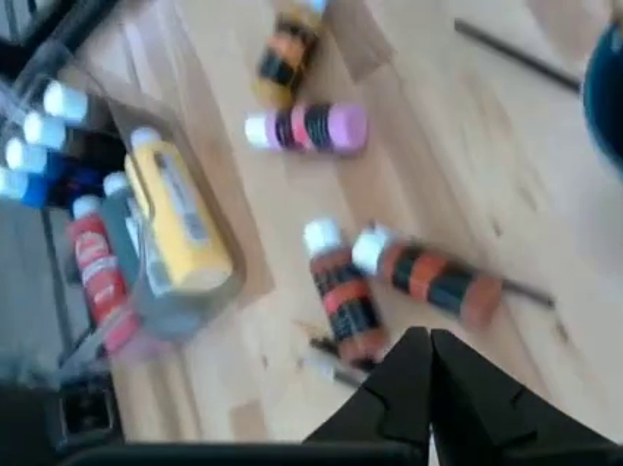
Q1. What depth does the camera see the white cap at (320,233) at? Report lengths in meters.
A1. 0.341 m.

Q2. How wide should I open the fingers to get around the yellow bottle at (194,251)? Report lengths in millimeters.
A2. 43 mm.

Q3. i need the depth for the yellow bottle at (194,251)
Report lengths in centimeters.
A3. 37.8 cm.

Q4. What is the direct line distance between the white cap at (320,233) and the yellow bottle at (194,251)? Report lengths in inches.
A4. 4.4 in.

